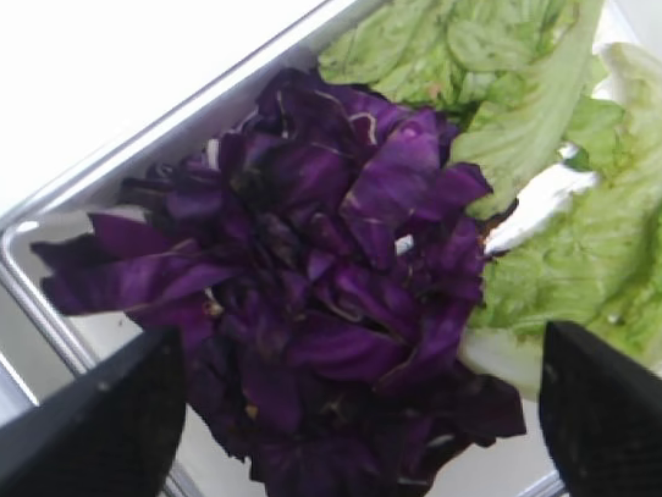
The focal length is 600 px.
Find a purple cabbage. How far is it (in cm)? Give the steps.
Location: (313, 261)
Edges: (204, 152), (447, 460)
Apparent size = √((447 − 204)² + (460 − 152)²) = 392 px
Real size ≈ 11.2 cm
Distance from the camera = focal length × real size ÷ apparent size = 600 × 11.2 ÷ 392 = 17.1 cm
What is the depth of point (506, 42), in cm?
16.9
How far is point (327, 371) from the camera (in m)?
0.176
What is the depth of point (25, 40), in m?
0.184
